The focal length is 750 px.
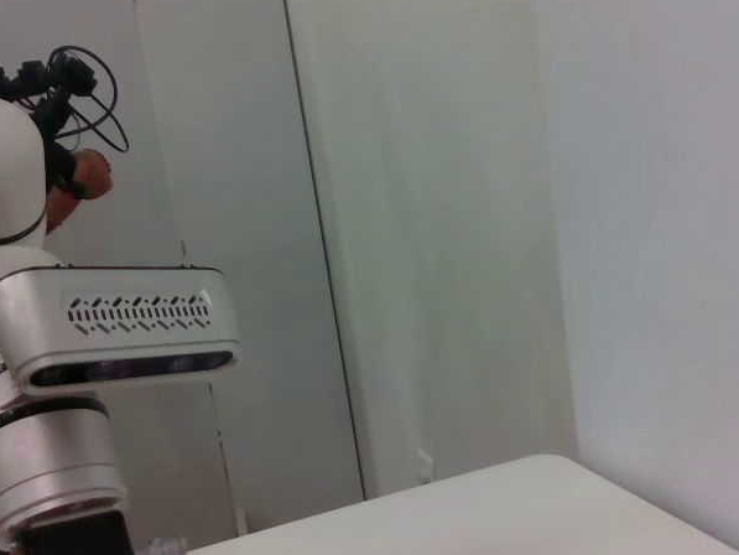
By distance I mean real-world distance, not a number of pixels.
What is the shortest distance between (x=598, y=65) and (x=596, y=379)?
0.309 m

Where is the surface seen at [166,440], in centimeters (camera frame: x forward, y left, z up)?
(203.7, 54.7, -43.9)

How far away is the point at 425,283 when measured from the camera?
57.03 inches

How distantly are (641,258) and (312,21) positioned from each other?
50.34 inches

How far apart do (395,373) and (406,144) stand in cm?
54.6

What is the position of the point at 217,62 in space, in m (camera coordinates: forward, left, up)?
(1.888, 0.379, 0.536)

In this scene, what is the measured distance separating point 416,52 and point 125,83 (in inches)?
34.67

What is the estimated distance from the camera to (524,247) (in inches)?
43.22

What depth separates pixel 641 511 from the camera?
0.699 meters

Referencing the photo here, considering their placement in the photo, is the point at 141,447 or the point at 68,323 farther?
the point at 141,447

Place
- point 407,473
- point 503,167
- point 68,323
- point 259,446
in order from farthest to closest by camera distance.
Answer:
point 259,446 > point 407,473 > point 503,167 > point 68,323

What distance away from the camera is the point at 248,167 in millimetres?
1947

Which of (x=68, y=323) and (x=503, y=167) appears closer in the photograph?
(x=68, y=323)

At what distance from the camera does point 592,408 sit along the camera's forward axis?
2.554 feet

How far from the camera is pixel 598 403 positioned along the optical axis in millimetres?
767

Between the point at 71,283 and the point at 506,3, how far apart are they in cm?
84.8

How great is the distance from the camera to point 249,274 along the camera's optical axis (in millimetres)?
2005

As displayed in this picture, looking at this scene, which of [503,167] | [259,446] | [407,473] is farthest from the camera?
[259,446]

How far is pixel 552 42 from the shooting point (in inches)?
28.59

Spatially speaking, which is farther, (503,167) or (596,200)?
(503,167)

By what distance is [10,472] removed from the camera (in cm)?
39.7

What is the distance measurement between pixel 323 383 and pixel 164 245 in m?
0.570

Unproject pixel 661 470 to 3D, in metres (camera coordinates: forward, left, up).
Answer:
(0.694, -0.270, -0.178)
